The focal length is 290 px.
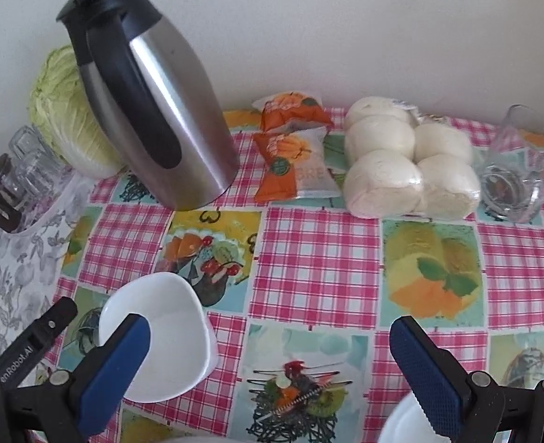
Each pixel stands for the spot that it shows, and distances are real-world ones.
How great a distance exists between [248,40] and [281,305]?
343 millimetres

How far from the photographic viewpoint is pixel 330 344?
244 millimetres

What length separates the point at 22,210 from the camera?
408mm

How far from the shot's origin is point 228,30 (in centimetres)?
33.2

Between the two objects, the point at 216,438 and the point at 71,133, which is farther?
the point at 71,133

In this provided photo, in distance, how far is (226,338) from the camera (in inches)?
10.32

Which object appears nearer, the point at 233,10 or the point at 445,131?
the point at 445,131

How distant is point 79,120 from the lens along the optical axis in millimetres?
280

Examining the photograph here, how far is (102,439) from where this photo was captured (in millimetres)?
214

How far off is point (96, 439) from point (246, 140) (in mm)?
436

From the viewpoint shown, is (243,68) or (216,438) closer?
(216,438)

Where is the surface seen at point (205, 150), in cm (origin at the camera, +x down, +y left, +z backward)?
(-7.5, 7.1, -29.5)

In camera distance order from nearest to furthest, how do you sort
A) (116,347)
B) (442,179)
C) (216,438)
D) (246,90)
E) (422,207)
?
(116,347) < (216,438) < (442,179) < (422,207) < (246,90)

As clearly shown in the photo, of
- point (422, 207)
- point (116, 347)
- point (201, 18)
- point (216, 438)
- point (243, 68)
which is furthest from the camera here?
point (243, 68)

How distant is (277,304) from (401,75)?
0.356m

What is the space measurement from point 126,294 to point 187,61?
0.222 meters

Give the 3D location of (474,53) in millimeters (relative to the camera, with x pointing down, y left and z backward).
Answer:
(-240, -286, -281)

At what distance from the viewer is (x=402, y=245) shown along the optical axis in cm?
27.3

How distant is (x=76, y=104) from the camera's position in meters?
0.263

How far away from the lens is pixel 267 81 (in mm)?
403

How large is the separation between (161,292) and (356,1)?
39.7 cm

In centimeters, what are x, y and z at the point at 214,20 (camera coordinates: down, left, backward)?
(-27.4, 7.6, -31.8)

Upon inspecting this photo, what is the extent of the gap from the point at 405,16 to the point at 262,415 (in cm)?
47.7
